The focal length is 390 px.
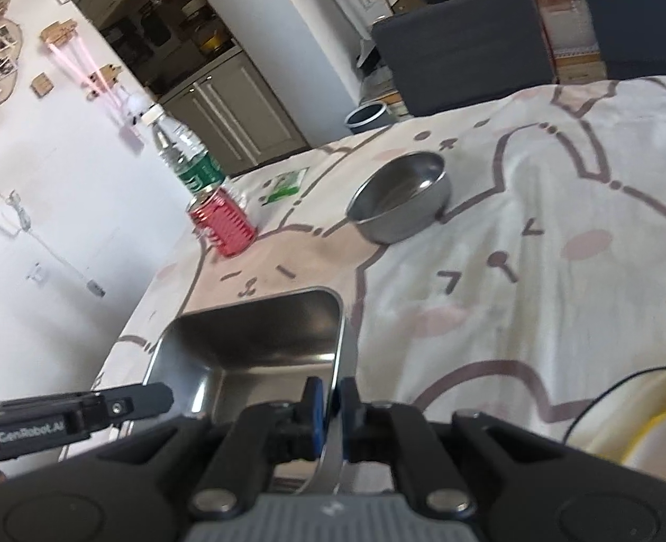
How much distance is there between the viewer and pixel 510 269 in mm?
305

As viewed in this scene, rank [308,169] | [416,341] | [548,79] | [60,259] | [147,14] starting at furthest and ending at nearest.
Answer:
[147,14] > [60,259] > [548,79] > [308,169] > [416,341]

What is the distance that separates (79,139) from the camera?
0.923 meters

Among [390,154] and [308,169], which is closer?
[390,154]

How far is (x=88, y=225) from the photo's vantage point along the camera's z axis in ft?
3.115

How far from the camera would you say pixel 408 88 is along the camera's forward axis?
2.878 feet

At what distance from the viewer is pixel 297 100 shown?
88.20 inches

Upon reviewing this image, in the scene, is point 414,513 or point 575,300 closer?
point 414,513

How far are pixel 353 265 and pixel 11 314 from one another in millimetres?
886

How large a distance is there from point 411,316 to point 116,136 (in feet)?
3.626

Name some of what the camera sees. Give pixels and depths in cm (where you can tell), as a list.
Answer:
- water bottle (184, 154)
- red can (222, 225): 52.0 cm
- round steel bowl (401, 202)
- rectangular steel tray (258, 350): 22.1 cm

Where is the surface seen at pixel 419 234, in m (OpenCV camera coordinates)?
(0.087, -0.037, 0.391)

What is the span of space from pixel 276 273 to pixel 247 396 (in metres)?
0.260

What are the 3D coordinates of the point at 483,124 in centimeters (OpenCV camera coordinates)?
(19.5, -19.3, 46.2)

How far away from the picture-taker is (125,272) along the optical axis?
1.034 metres

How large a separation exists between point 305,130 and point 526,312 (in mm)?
2345

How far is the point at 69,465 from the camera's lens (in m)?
0.055

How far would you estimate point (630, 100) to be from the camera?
355 millimetres
